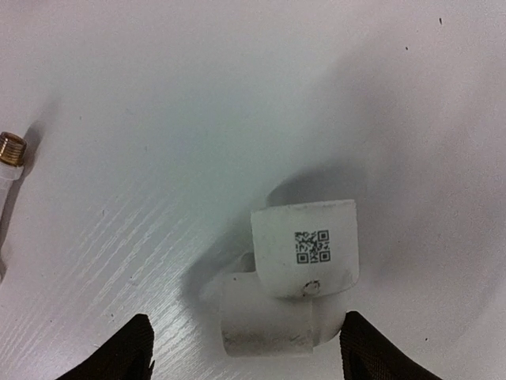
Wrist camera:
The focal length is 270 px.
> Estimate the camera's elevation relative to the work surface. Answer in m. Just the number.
0.117
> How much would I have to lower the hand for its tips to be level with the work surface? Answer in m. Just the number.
0.019
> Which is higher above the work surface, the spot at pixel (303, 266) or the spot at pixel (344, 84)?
spot at pixel (303, 266)
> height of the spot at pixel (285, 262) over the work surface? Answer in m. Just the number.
0.035
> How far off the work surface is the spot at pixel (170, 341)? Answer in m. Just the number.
0.000
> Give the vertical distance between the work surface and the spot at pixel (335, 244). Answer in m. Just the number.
0.036
